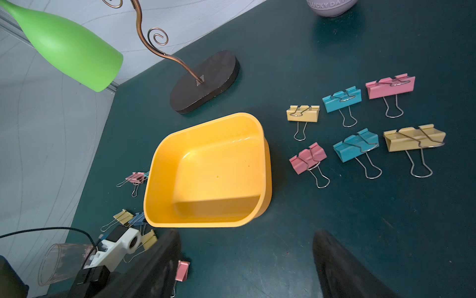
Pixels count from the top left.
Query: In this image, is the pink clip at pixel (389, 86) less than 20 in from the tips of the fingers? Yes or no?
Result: yes
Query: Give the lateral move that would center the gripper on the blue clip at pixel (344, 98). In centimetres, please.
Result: right by 17.2
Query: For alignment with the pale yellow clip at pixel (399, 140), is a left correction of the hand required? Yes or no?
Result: no
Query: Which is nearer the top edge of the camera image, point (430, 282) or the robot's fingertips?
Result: the robot's fingertips
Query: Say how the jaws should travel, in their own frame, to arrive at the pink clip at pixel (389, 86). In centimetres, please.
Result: right by 22.6 / up by 5.0 / forward by 20.8
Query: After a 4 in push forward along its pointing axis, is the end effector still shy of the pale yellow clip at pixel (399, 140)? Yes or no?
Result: yes
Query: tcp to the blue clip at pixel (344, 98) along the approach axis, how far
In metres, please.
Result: 0.224
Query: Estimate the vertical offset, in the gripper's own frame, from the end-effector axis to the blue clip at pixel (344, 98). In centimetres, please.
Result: up by 2.9
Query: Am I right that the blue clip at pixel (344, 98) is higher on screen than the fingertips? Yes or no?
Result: yes
